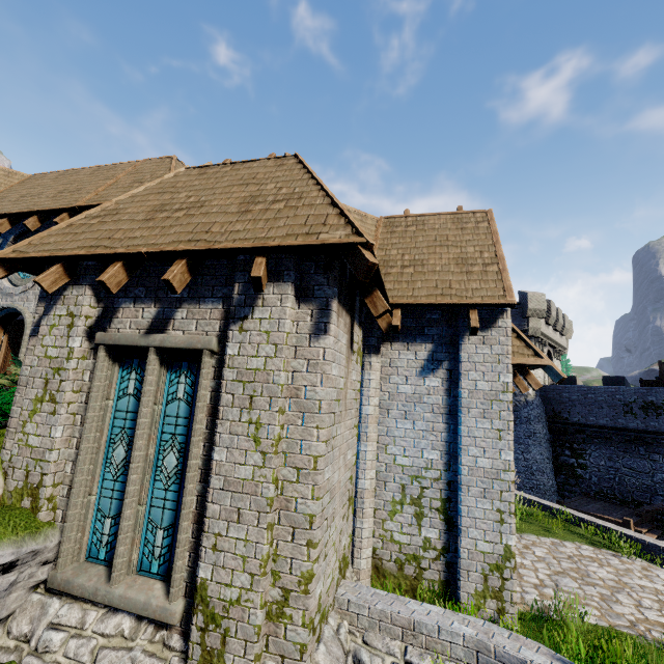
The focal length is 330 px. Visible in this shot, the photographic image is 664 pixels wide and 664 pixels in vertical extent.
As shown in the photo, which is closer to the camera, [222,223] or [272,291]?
[272,291]

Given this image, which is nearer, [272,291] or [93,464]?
[272,291]

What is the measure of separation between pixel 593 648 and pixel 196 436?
7.48 metres

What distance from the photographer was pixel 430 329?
24.3 ft

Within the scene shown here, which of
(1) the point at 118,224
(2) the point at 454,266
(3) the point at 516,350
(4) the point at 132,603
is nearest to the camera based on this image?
(4) the point at 132,603

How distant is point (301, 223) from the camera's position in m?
5.12

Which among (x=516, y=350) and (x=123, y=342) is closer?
(x=123, y=342)

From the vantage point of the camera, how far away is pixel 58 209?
10.3 meters

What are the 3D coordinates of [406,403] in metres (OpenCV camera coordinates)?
(1.62, 1.55, 7.25)

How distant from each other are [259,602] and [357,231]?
4969mm

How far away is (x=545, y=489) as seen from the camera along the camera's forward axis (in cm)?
2211

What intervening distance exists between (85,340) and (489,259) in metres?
8.34

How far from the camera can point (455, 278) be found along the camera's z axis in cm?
737

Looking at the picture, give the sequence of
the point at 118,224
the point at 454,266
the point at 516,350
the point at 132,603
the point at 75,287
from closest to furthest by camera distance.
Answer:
the point at 132,603, the point at 75,287, the point at 118,224, the point at 516,350, the point at 454,266

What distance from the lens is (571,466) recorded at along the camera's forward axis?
23.1m

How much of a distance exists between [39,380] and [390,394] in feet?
21.6

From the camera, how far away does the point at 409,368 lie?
24.2 feet

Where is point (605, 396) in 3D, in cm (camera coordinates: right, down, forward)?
(1792, 425, 2177)

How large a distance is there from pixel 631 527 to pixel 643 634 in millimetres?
14118

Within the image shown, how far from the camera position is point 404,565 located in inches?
263

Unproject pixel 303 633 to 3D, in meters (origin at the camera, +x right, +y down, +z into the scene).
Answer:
(-0.36, 3.79, 4.17)

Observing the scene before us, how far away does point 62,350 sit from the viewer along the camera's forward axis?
5.75 metres

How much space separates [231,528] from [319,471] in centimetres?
137
